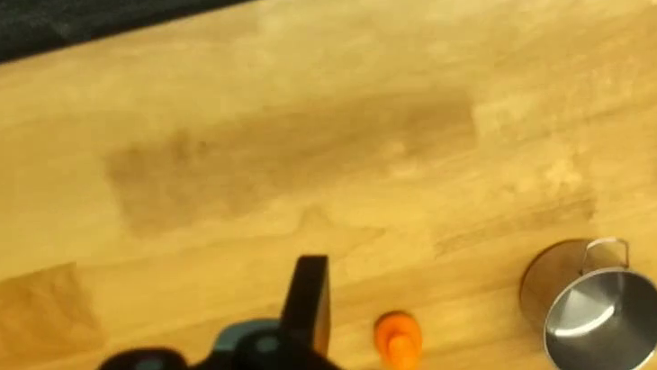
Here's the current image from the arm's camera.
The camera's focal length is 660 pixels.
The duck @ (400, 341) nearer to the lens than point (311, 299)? No.
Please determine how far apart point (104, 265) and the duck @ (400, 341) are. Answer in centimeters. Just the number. 23.3
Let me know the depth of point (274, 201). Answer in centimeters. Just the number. 50.4
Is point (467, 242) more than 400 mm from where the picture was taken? Yes.
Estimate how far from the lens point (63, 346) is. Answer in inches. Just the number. 21.0
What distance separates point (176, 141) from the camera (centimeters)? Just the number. 49.2
